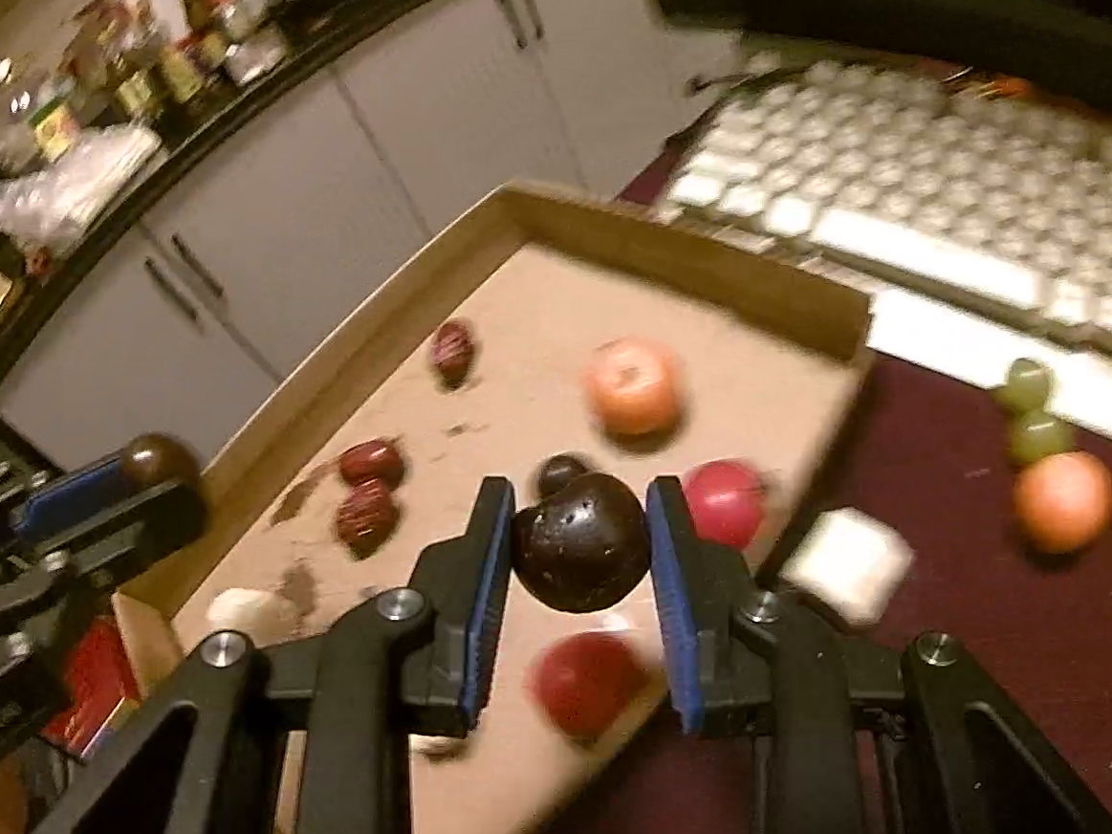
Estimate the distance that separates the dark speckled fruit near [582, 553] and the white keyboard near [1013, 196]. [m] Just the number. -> 0.24
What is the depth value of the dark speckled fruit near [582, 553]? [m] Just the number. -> 0.10
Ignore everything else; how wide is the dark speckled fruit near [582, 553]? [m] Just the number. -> 0.03
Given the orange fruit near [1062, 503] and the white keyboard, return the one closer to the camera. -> orange fruit
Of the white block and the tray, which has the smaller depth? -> white block
